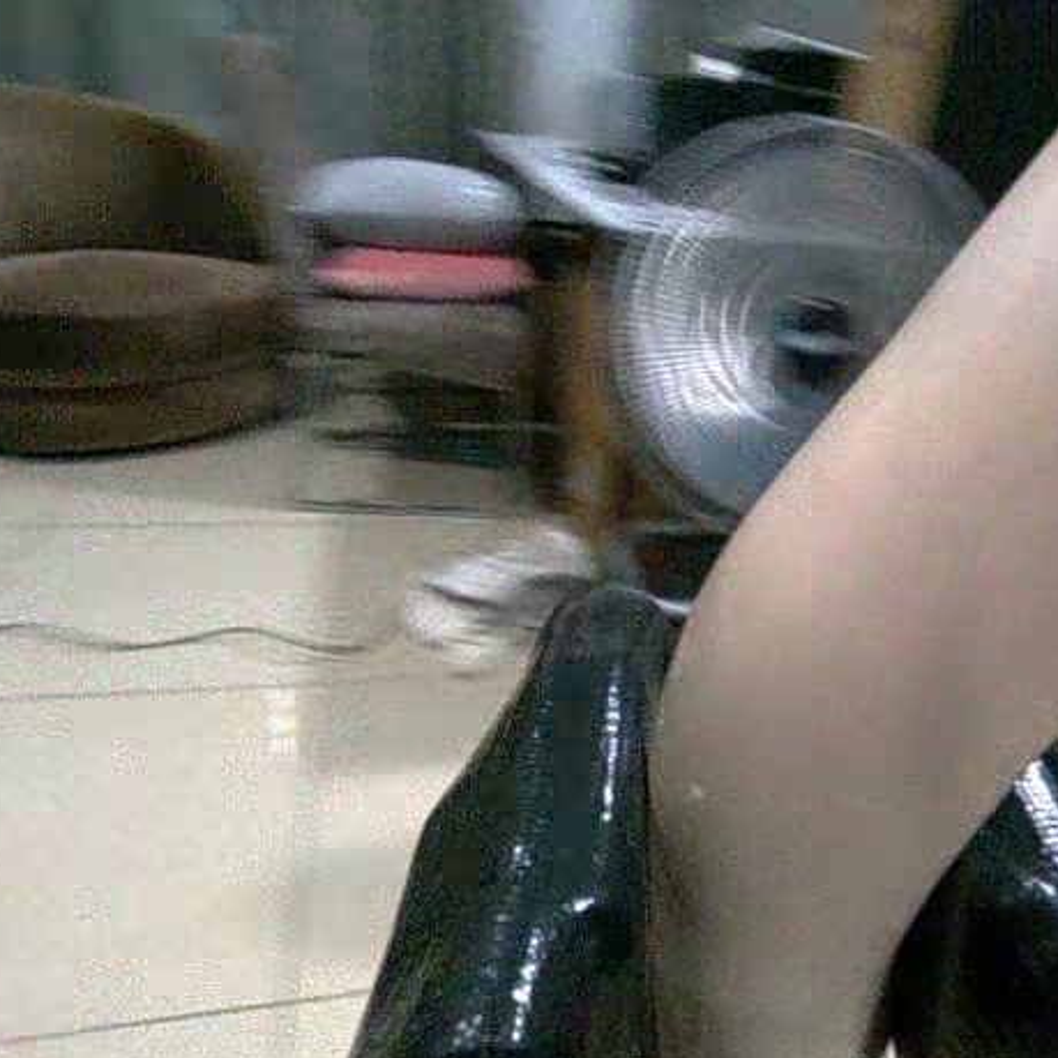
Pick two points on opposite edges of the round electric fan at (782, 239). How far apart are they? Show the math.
True span: about 37.7 cm
Opposite edges: (625, 430), (873, 130)
Span in the image = sqrt((873 - 625)^2 + (430 - 130)^2) = 389 px
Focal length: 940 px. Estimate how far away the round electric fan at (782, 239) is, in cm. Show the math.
Depth = focal length * true span / span in the image = 940 * 37.7 / 389 = 91.1 cm
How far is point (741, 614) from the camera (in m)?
0.06
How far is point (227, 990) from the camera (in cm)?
86.5
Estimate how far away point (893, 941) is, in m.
0.06
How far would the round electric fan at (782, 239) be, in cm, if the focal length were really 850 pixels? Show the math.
Depth = focal length * true span / span in the image = 850 * 37.7 / 389 = 82.4 cm
